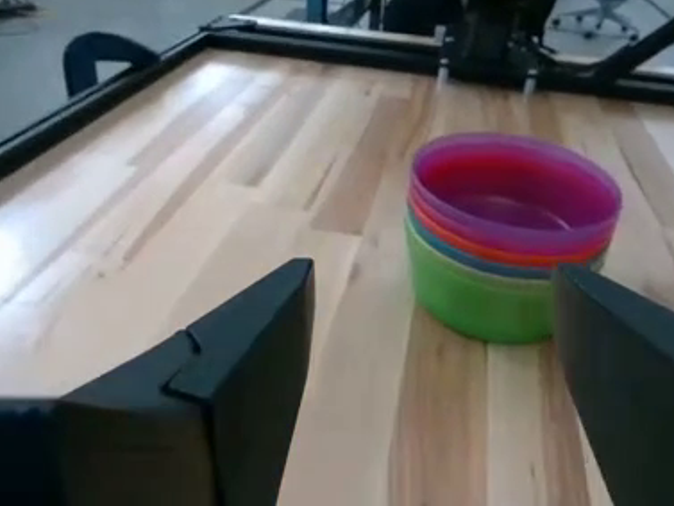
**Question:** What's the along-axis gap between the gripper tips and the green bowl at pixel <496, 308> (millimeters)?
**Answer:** The green bowl at pixel <496, 308>: 172mm.

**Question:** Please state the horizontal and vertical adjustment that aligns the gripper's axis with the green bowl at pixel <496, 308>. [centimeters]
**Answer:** It's 4.6cm to the right and 11.0cm down.

